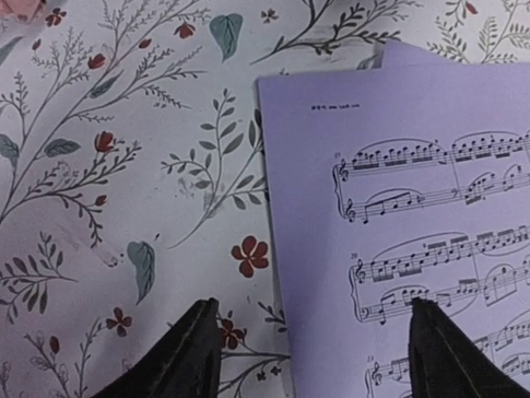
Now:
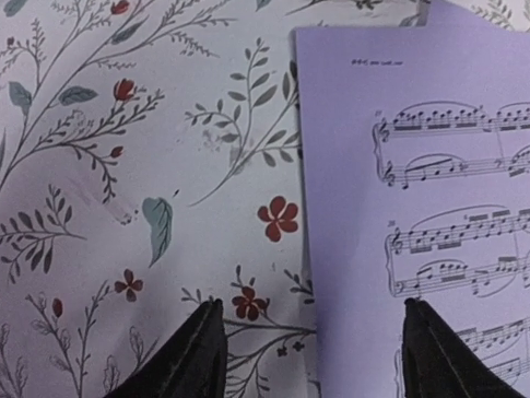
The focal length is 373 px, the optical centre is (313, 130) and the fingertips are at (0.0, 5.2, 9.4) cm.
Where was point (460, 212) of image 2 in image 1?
[419, 241]
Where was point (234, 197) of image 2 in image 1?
[209, 238]
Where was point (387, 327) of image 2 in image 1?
[356, 349]
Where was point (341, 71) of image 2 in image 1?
[302, 117]
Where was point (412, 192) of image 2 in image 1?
[372, 226]
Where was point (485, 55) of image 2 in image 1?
[440, 90]
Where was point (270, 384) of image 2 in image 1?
out of view
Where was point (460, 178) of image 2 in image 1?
[418, 210]
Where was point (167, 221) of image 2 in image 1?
[150, 262]
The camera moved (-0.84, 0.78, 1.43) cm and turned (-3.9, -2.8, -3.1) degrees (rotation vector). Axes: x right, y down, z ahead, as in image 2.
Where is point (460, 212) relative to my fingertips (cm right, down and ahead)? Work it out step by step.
Match in image 1: (419, 241)
Lens distortion: too large to triangulate
Depth ≈ 14.6 cm
Right of the camera ≈ 6.2 cm
Down from the camera ≈ 3.4 cm
From the fingertips = (right, down, depth) − fingertips = (6.2, 3.4, 14.6) − (0.0, 5.2, 9.4) = (6.2, -1.8, 5.2) cm
Would the fingertips close on that exact spot? no
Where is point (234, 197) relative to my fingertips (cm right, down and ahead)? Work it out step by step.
Match in image 1: (209, 238)
Lens distortion: small
Without the rotation = (209, 238) rotated by (3.9, 2.8, 3.1) degrees = (225, 205)
Shift in x = 225 − 234 = -9 px, too small to triangulate
Depth ≈ 14.5 cm
Right of the camera ≈ -3.2 cm
Down from the camera ≈ 2.7 cm
From the fingertips = (right, down, depth) − fingertips = (-3.2, 2.7, 14.5) − (0.0, 5.2, 9.4) = (-3.2, -2.5, 5.1) cm
Would the fingertips close on that exact spot? no
